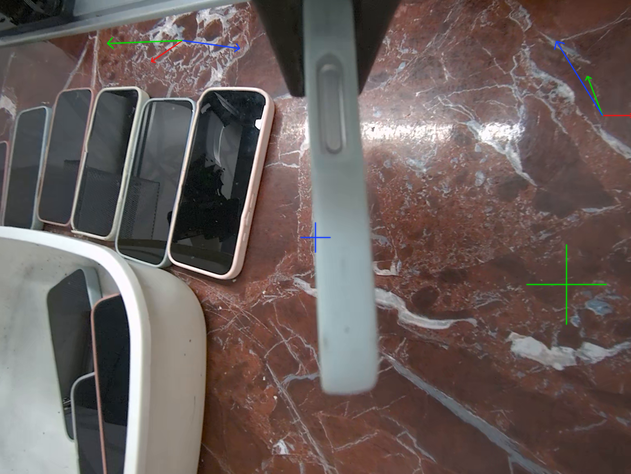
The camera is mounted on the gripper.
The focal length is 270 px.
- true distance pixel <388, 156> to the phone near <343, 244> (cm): 16
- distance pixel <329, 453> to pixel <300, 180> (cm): 19
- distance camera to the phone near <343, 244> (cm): 5
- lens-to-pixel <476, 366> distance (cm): 16
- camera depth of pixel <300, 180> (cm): 22
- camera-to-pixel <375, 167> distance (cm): 20
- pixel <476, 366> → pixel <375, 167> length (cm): 14
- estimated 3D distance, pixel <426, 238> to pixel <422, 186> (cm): 3
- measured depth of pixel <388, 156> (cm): 19
